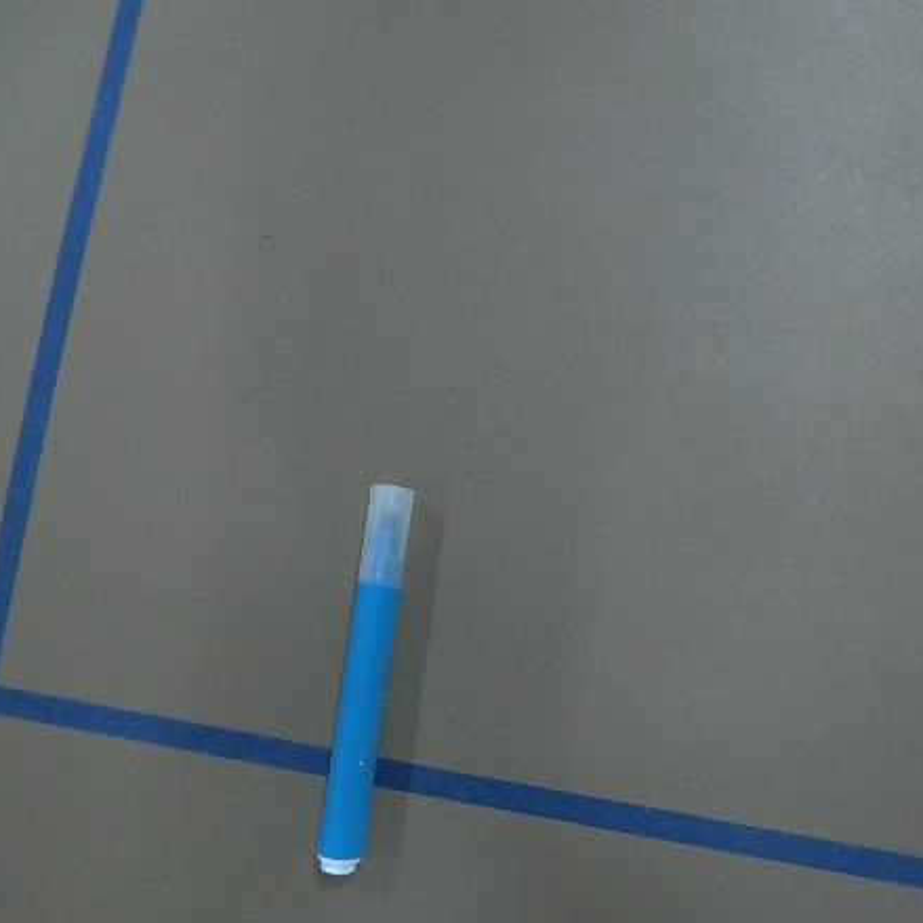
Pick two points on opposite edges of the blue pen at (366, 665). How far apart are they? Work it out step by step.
Physical size ≈ 13.3 cm
Opposite edges: (337, 872), (392, 485)
Apparent size = √((392 − 337)² + (872 − 485)²) = 391 px
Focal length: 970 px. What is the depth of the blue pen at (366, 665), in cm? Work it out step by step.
Depth = focal length × physical size / apparent size = 970 × 13.3 / 391 = 33.0 cm
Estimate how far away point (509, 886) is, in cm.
33.4
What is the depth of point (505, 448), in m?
0.354
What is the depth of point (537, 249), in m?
0.363
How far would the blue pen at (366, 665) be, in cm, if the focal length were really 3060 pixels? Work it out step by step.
Depth = focal length × physical size / apparent size = 3060 × 13.3 / 391 = 104.1 cm
